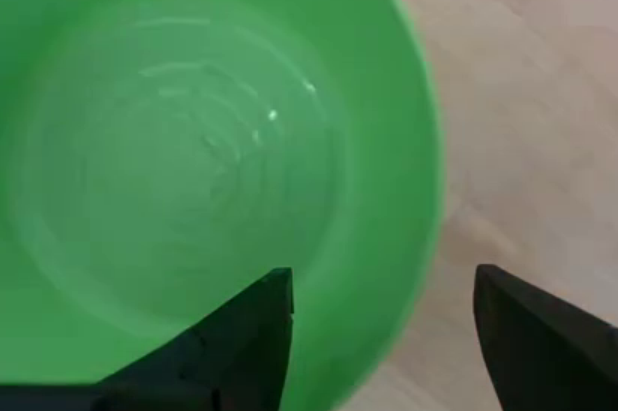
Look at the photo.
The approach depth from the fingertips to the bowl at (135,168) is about 0.03m.
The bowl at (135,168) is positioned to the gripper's left.
